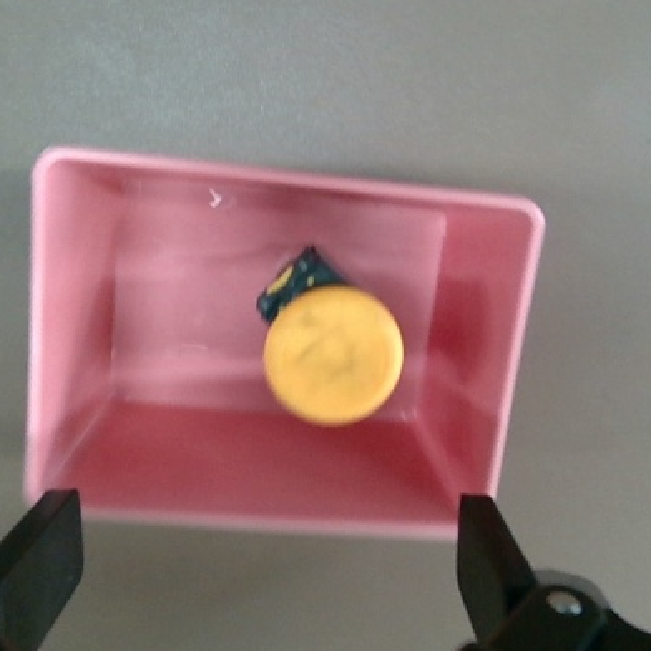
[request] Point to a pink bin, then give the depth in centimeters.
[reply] (83, 425), 22.7 centimeters
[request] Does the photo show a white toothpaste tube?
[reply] No.
